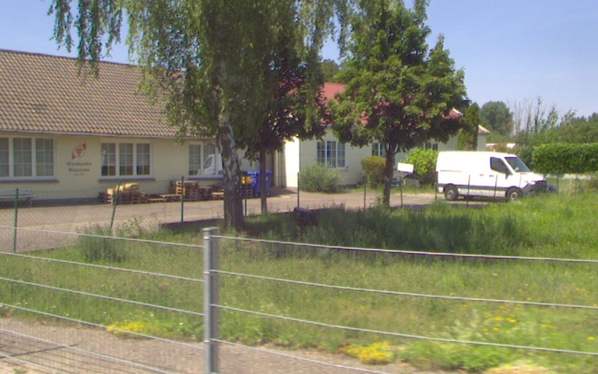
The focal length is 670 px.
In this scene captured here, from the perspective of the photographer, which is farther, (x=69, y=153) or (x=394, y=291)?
(x=69, y=153)

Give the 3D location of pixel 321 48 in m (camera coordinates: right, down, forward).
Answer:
(0.42, -2.42, 12.21)

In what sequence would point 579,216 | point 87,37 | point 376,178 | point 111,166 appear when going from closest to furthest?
point 87,37 < point 579,216 < point 111,166 < point 376,178

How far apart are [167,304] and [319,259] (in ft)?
20.1

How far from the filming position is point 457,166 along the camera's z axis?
32.6m

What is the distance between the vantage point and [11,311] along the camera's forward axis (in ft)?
23.9

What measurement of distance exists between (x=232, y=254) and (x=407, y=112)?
12350 mm

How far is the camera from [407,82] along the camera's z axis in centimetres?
2420

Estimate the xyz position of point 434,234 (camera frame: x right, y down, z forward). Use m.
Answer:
(2.97, 1.00, 14.71)

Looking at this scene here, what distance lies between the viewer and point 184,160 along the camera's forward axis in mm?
31917

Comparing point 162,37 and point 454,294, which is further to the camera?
point 162,37

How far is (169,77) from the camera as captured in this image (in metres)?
14.0

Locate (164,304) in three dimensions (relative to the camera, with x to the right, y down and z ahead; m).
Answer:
(-1.42, 1.19, 7.04)

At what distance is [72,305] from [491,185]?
26.8 meters

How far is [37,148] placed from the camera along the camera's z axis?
88.5 feet

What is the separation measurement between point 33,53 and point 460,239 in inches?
961

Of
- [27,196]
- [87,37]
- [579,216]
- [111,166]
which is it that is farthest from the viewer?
[111,166]

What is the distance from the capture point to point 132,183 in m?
29.0

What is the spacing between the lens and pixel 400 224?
16429 millimetres

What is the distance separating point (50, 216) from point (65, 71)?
1087 cm

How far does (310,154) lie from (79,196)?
1426 cm

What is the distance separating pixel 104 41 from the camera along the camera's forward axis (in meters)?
14.2
